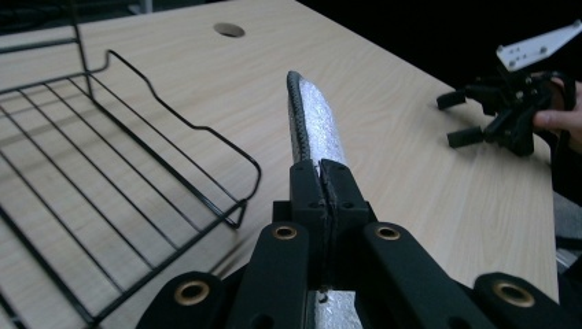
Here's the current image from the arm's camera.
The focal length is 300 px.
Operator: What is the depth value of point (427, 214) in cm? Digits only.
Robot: 31.1
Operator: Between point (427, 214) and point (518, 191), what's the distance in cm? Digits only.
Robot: 17.2
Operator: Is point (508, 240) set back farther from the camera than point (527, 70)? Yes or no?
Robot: no
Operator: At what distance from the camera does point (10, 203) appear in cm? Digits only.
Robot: 20.5
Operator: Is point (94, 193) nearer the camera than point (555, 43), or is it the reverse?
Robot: point (94, 193)
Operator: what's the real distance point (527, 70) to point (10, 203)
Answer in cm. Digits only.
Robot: 54.8
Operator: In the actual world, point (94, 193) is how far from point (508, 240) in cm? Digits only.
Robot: 39.8
